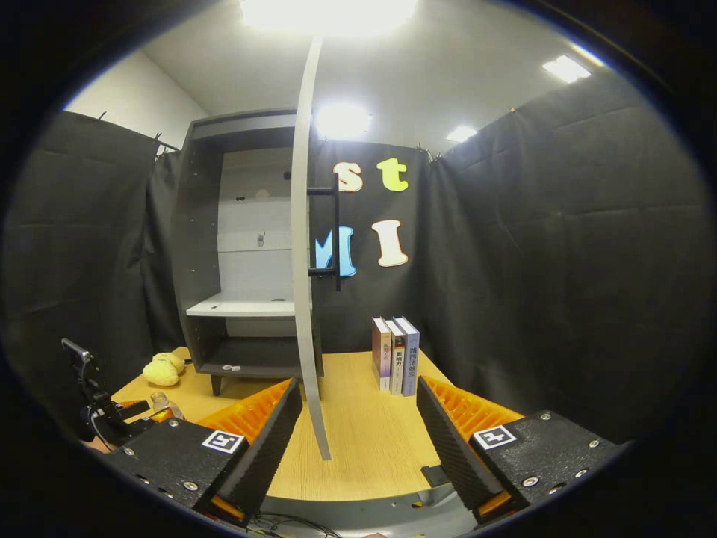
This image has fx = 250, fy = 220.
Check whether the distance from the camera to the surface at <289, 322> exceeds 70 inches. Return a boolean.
False

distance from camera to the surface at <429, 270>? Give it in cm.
130.8 centimetres

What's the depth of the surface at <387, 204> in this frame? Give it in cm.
136.1 centimetres

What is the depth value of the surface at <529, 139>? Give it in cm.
61.3 centimetres

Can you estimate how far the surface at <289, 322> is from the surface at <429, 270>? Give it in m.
0.847 metres

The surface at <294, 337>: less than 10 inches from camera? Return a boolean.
False

